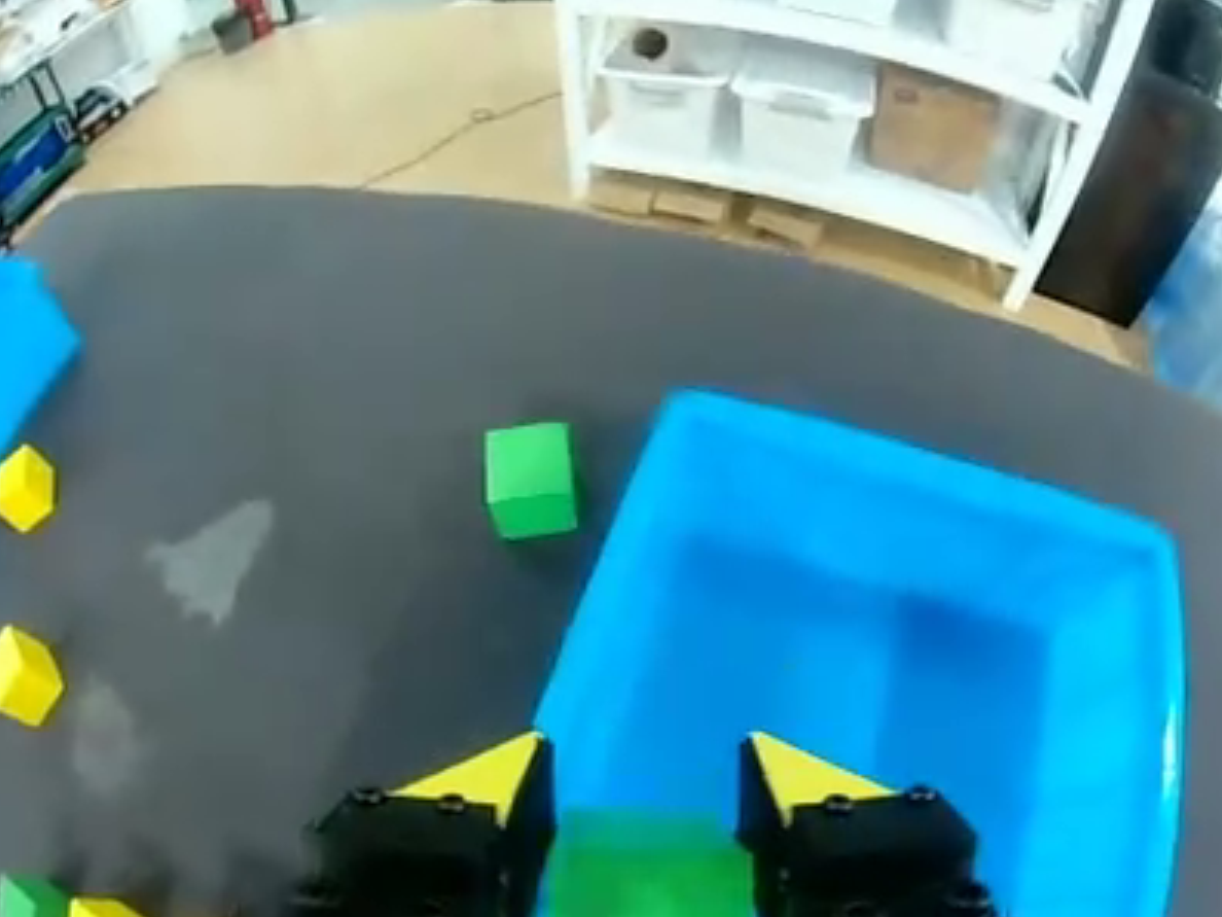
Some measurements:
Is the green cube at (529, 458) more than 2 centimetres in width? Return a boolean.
True

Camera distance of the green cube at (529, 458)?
22.6 centimetres.

